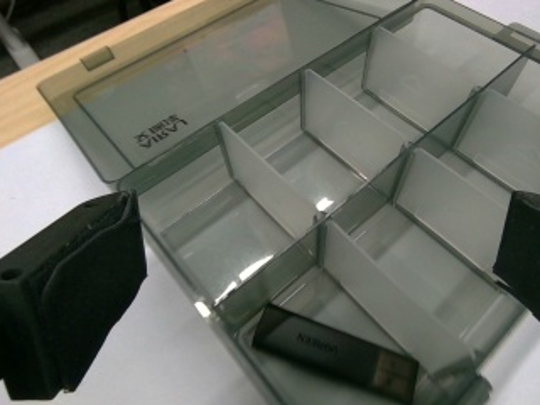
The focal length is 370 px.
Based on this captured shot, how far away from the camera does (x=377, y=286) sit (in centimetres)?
12.3

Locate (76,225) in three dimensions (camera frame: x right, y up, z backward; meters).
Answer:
(-0.038, -0.004, -0.074)

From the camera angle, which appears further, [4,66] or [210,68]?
[4,66]

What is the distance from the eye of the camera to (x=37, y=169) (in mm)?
208

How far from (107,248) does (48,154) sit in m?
0.168

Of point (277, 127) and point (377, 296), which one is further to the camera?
point (277, 127)

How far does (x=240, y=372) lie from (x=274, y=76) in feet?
0.564

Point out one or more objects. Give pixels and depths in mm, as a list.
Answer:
- small black USB stick (336, 353): 132 mm
- divider (387, 296): 121 mm

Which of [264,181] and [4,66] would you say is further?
[4,66]

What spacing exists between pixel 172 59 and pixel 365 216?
0.170m

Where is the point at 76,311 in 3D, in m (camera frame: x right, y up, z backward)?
(-0.035, -0.020, -0.069)

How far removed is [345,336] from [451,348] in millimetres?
39

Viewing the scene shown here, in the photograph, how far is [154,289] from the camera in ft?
0.540

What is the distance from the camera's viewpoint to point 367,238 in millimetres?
166

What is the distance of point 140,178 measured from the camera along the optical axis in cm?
15.0

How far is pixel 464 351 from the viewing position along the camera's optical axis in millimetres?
101

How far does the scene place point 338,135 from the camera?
179 millimetres

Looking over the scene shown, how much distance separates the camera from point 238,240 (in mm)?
172
